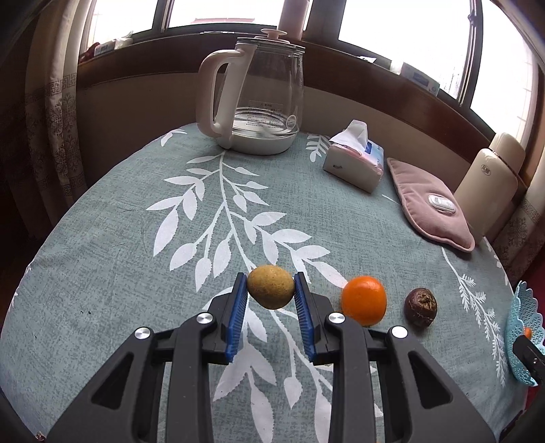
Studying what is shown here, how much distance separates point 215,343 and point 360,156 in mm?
302

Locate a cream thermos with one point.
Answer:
(489, 183)

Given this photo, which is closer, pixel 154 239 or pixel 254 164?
pixel 154 239

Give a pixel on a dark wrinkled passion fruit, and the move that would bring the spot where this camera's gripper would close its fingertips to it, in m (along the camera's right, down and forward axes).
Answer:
[420, 307], offset (0.137, 0.040, 0.013)

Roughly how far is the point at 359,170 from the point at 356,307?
0.224 m

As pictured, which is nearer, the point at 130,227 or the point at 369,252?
the point at 130,227

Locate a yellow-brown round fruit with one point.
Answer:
(270,287)

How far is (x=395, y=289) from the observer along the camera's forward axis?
17.9 cm

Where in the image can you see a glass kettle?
(259, 102)

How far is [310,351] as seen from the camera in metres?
0.065

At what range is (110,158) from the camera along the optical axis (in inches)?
22.59

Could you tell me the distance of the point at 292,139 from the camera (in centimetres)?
33.5

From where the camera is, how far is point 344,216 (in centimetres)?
23.6

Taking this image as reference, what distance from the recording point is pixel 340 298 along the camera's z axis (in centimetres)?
15.2

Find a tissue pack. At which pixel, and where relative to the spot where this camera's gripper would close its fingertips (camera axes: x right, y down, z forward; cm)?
[354,161], offset (12.6, -13.1, 15.5)

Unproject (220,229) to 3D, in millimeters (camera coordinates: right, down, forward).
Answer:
(-46, 4, 190)

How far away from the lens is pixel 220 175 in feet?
0.810

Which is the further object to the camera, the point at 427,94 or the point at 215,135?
the point at 427,94

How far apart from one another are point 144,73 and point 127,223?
0.539 metres

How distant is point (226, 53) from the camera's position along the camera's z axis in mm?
194

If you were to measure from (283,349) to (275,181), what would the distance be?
0.635 ft

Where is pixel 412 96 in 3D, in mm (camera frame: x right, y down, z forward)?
(355, -321, 357)
